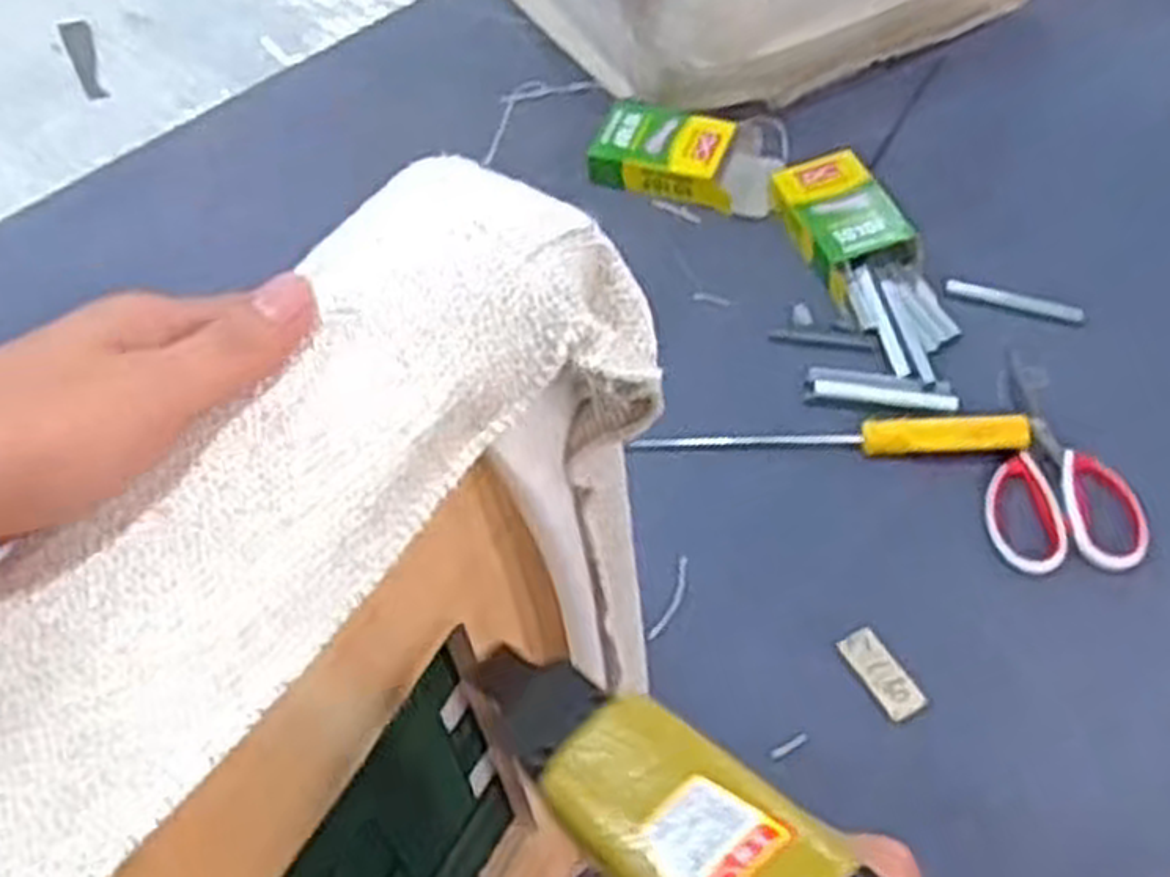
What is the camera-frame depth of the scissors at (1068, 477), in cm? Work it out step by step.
Opposite edges: (1005, 375), (1150, 543)
Actual span parallel to the image plane ≈ 15.5 cm
Apparent span = √((1150 − 1005)² + (543 − 375)²) = 222 px
Focal length ≈ 1230 px
Depth = focal length × actual span / apparent span = 1230 × 15.5 / 222 = 85.9 cm
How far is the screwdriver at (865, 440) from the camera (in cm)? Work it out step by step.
Opposite edges: (632, 446), (1032, 433)
Actual span parallel to the image plane ≈ 28.1 cm
Apparent span = √((1032 − 632)² + (446 − 433)²) = 400 px
Depth = focal length × actual span / apparent span = 1230 × 28.1 / 400 = 86.4 cm
